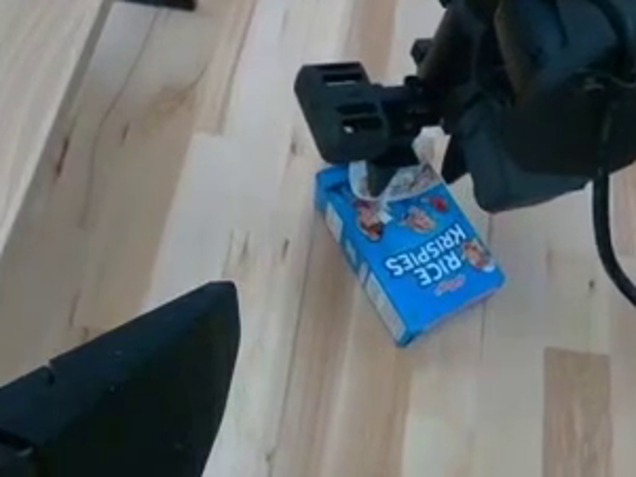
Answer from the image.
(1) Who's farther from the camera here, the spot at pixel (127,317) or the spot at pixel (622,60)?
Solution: The spot at pixel (127,317)
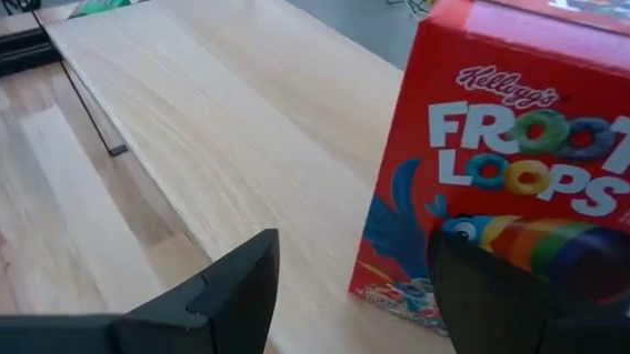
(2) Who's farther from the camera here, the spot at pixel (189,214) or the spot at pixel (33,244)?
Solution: The spot at pixel (33,244)
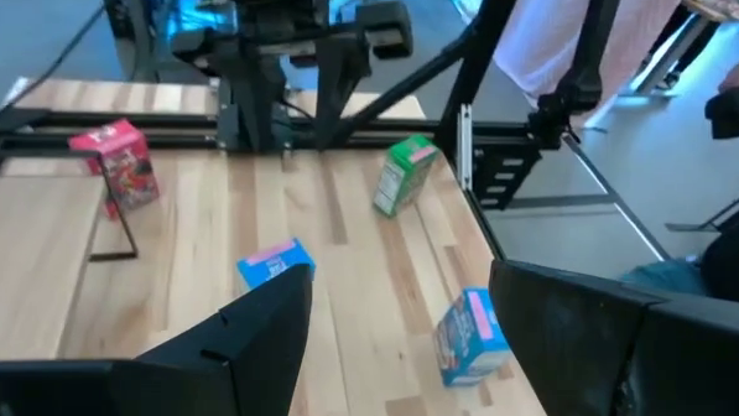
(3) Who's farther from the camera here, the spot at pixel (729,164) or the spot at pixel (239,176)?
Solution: The spot at pixel (729,164)
